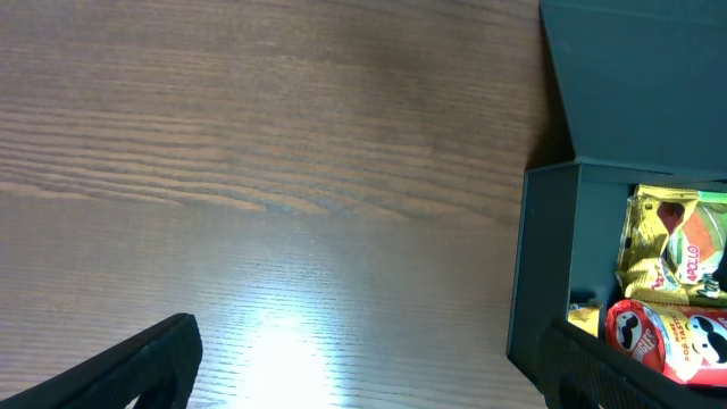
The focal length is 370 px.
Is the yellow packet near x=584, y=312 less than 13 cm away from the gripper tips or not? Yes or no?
no
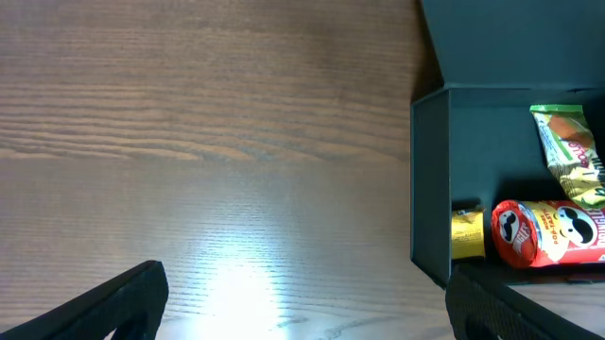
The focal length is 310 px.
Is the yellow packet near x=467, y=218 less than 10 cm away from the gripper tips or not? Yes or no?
no
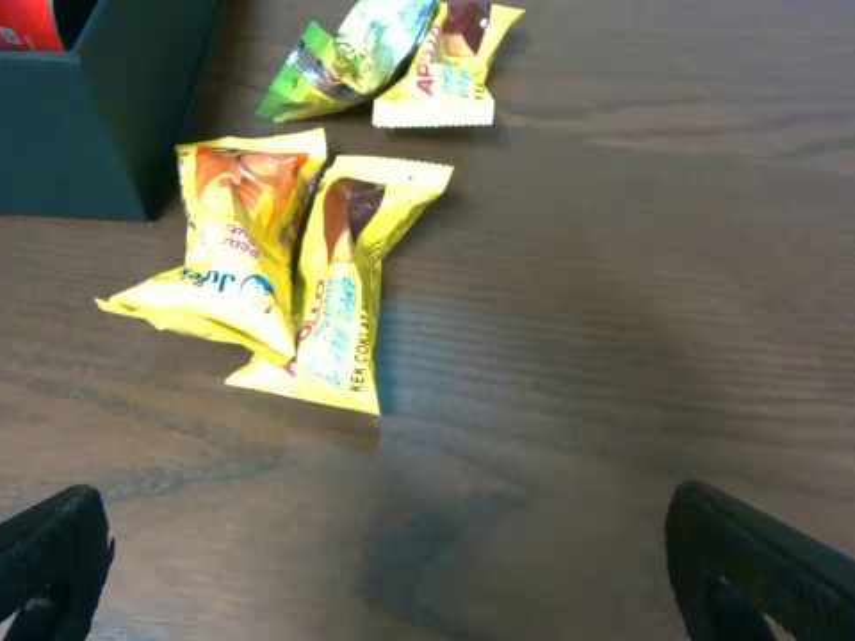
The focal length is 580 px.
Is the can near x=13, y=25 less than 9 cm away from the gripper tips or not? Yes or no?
no
